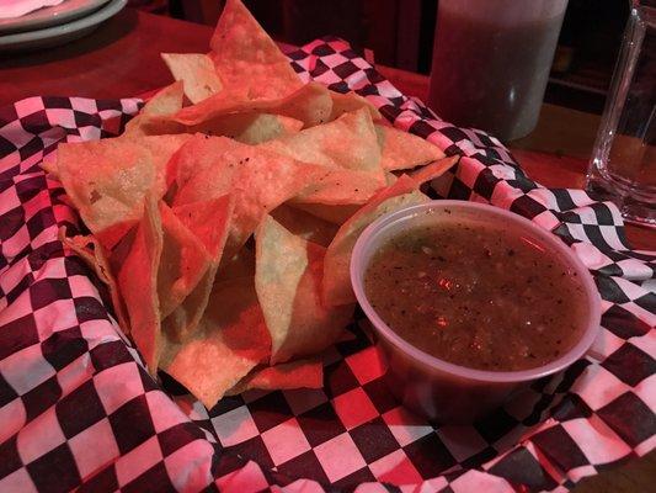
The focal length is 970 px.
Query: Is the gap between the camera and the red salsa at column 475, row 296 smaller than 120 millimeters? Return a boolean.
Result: false
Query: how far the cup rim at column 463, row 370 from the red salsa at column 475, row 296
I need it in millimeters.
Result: 26 millimeters
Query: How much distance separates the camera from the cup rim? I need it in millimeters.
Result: 268 millimeters
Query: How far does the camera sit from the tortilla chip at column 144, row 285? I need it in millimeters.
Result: 291 millimeters
